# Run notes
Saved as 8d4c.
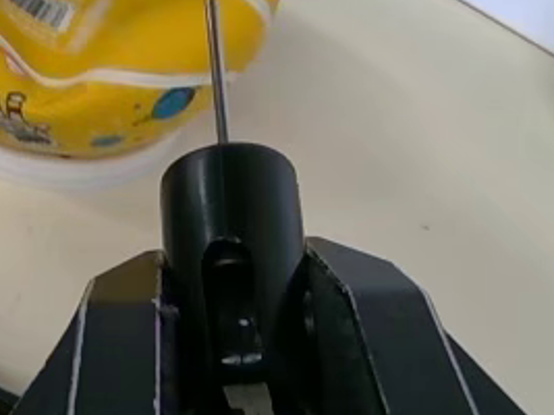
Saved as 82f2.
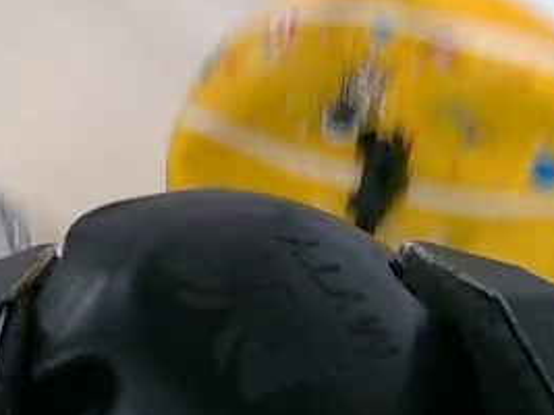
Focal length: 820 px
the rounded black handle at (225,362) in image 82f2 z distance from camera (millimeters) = 71
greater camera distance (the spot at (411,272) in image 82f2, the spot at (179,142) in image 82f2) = spot at (179,142) in image 82f2
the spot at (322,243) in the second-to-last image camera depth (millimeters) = 100
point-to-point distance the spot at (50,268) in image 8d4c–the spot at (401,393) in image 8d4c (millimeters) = 245
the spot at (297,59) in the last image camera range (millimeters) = 303
